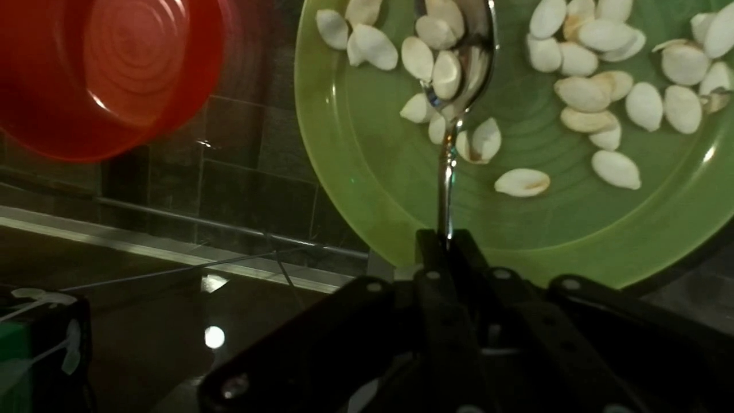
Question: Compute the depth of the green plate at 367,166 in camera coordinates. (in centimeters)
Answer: ~20.4 cm

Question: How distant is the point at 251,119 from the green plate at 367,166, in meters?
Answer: ~0.883 m

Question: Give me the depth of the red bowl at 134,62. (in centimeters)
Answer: ~21.6 cm

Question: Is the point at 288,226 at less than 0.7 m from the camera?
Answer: no

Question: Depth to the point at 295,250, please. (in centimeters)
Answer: ~105.0 cm

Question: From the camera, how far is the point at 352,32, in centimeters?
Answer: ~18.8 cm

